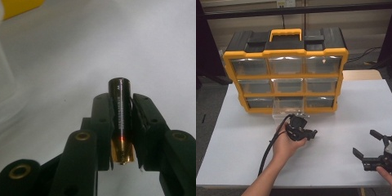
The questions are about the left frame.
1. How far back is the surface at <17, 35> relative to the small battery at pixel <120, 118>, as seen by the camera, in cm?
Taking the small battery at pixel <120, 118> as the reference, the surface at <17, 35> is farther away by 5 centimeters.
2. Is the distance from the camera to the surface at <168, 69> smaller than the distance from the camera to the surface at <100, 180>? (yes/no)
no
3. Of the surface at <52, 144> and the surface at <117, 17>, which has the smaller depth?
Depth-wise, of the surface at <52, 144> and the surface at <117, 17>, the nearer is the surface at <52, 144>.
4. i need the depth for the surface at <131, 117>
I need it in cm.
From where the picture was taken, the surface at <131, 117> is about 10 centimeters away.
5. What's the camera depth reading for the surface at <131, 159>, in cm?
The picture puts the surface at <131, 159> at a depth of 9 centimeters.
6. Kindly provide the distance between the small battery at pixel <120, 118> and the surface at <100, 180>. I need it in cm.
The vector from the small battery at pixel <120, 118> to the surface at <100, 180> has a length of 5 centimeters.
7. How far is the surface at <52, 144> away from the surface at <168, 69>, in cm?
The actual distance between the surface at <52, 144> and the surface at <168, 69> is close to 13 centimeters.
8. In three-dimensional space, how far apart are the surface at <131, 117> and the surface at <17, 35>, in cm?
The surface at <131, 117> and the surface at <17, 35> are 12 centimeters apart.
